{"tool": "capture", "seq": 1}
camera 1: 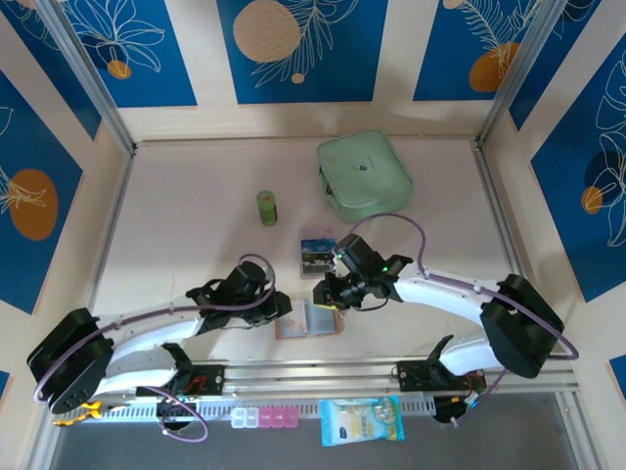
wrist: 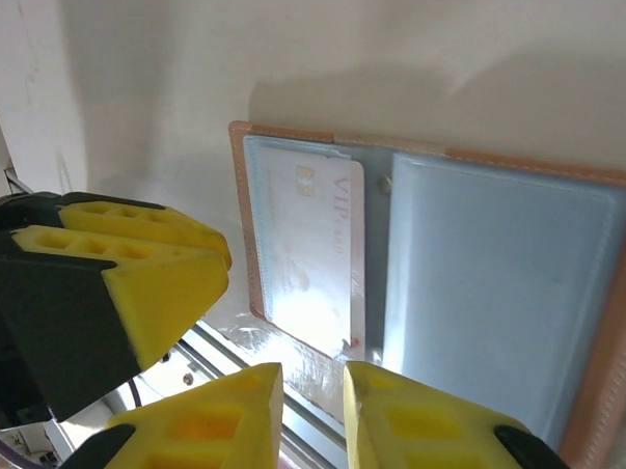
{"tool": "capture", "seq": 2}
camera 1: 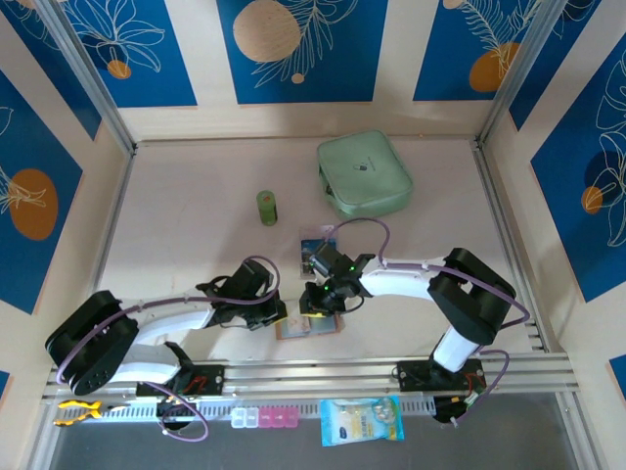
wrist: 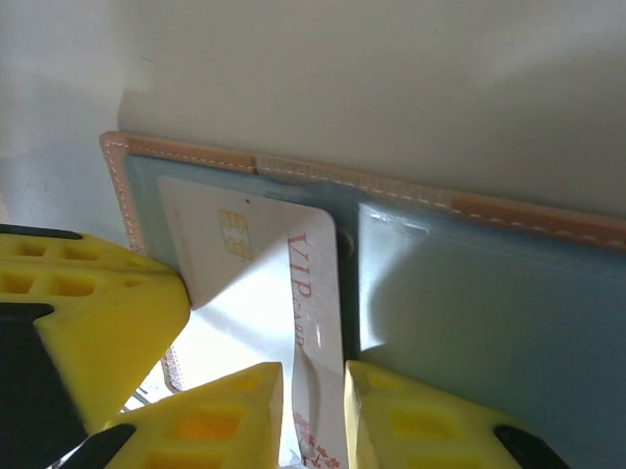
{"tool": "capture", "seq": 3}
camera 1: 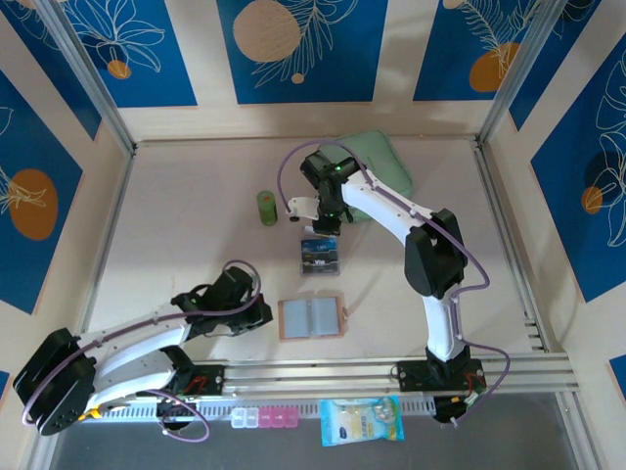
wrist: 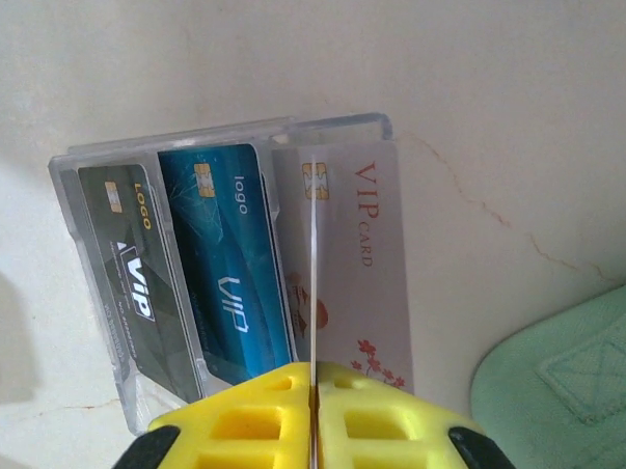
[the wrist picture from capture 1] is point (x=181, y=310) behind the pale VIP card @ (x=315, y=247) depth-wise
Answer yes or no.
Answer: No
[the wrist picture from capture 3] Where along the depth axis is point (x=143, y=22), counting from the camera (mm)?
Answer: 150 millimetres
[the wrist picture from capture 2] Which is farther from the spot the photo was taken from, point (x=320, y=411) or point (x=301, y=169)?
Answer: Point (x=320, y=411)
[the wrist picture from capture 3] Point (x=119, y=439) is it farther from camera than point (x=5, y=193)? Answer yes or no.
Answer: Yes
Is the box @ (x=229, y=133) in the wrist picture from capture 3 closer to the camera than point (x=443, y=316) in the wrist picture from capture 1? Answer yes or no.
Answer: No
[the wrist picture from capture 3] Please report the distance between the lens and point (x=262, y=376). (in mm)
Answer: 81 millimetres
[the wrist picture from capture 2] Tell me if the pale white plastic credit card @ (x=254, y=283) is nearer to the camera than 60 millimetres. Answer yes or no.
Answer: No
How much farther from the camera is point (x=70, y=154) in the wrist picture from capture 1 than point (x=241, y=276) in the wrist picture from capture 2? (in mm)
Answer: 255 millimetres
